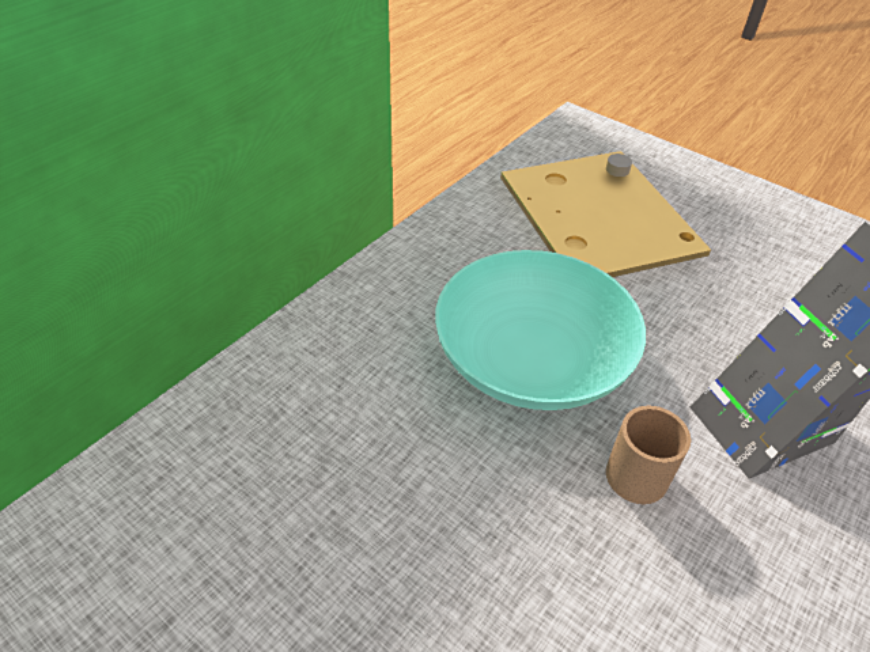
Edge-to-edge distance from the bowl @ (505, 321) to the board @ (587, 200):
3 cm
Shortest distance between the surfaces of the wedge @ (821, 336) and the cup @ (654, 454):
6 cm
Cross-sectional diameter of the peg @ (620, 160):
3 cm
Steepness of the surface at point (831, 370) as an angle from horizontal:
63°
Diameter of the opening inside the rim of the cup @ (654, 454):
4 cm
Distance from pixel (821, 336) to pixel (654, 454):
16 cm
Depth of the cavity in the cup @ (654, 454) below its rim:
6 cm
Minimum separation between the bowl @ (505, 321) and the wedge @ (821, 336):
7 cm
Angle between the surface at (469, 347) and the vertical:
60°
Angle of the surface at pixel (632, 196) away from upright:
90°
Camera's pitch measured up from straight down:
43°
